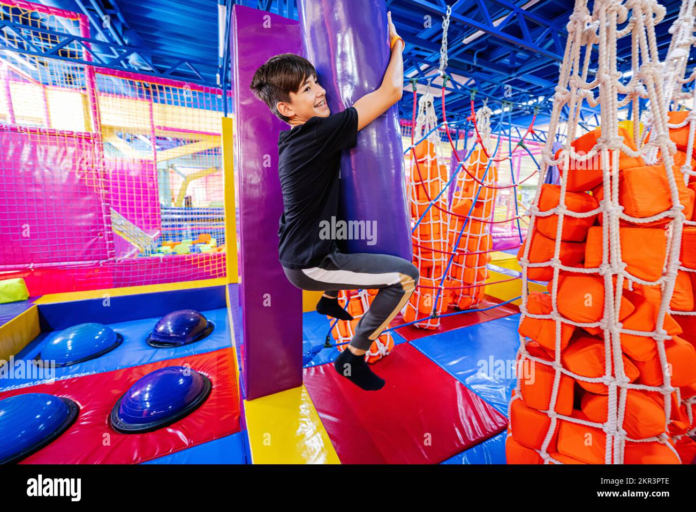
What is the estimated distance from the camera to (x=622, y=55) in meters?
5.60

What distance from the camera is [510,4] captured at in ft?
12.8

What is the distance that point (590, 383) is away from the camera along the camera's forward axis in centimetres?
105

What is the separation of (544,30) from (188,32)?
19.9 feet

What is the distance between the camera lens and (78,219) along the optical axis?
4113 millimetres

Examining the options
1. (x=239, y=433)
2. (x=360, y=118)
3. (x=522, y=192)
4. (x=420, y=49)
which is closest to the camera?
(x=360, y=118)

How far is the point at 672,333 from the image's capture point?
105 cm

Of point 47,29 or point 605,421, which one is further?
point 47,29

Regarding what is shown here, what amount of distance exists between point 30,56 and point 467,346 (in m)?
7.31

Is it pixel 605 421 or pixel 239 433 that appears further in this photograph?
pixel 239 433

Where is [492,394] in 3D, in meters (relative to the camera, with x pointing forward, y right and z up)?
(2.10, 1.03, -0.98)

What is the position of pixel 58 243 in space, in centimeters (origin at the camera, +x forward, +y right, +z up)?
(400, -391, 16)

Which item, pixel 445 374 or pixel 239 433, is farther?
pixel 445 374

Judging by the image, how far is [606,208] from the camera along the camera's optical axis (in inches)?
39.1

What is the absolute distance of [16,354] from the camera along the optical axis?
8.51 feet

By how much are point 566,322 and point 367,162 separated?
934 mm

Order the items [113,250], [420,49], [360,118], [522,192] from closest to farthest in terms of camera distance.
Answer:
[360,118] < [113,250] < [420,49] < [522,192]

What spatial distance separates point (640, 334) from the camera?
3.33ft

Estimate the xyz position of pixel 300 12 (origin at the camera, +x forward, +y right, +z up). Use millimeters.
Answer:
(1152, -186, 948)

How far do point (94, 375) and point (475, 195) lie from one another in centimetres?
394

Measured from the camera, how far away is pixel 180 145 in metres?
9.46

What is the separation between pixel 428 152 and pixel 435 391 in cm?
234
